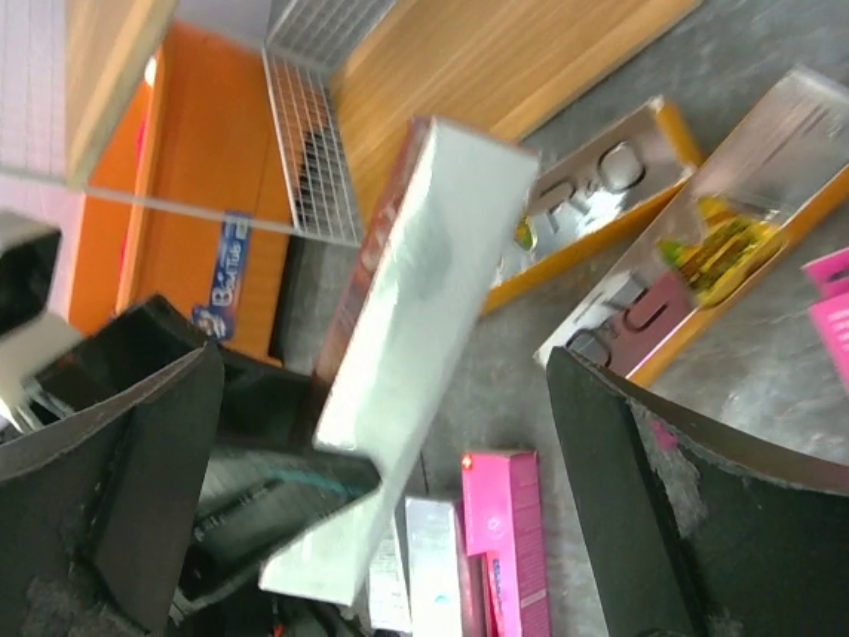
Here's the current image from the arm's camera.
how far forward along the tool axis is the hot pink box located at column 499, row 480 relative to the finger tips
5.6 centimeters more.
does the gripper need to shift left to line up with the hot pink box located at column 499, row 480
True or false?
False
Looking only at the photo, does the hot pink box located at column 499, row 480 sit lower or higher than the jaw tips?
In the photo, the hot pink box located at column 499, row 480 appears lower than the jaw tips.
